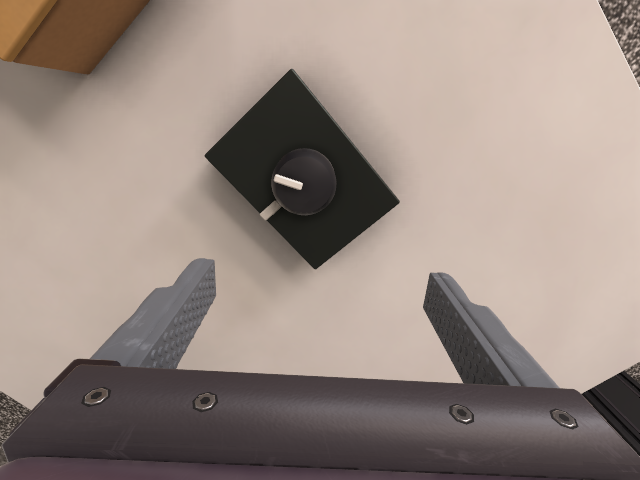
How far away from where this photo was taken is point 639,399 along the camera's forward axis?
71.3 centimetres

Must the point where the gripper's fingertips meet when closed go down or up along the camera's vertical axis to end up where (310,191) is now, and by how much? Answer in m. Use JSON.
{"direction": "up", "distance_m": 0.059}

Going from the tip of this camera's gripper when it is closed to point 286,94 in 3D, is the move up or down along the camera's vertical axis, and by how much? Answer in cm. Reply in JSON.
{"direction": "up", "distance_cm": 13.4}

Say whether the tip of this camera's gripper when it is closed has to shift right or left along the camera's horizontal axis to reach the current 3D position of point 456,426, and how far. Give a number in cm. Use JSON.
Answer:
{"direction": "right", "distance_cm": 2.5}

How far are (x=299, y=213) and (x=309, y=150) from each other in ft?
0.165

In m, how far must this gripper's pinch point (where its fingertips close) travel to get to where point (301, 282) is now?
0.216

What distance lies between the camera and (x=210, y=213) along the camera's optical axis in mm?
346

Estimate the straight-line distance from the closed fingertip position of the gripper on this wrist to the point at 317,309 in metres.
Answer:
0.233

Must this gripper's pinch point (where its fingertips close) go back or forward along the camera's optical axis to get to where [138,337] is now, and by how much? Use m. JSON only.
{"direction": "back", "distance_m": 0.062}

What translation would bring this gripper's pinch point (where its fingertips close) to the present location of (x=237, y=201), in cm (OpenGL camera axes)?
(-8.5, 6.0, -18.0)

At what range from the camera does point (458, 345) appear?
12.4 cm

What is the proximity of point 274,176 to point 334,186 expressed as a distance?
48 mm

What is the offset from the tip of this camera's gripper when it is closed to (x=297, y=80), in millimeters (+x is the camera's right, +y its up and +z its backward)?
(-18, 143, -95)

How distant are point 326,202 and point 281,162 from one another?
47 millimetres

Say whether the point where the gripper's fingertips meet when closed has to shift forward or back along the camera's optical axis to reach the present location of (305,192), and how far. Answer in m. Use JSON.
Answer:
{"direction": "forward", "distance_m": 0.098}

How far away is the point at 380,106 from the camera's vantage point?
1.021ft

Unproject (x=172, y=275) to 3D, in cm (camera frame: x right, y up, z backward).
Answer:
(-16.3, -3.9, -37.1)

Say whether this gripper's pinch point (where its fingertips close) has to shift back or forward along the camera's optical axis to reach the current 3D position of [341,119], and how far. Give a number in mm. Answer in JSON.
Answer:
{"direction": "forward", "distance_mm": 152}

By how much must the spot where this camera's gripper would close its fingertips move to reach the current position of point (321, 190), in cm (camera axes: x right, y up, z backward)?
(0.0, 6.0, -10.0)

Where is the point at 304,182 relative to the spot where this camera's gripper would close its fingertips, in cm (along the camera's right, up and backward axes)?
(-1.3, 6.5, -9.5)
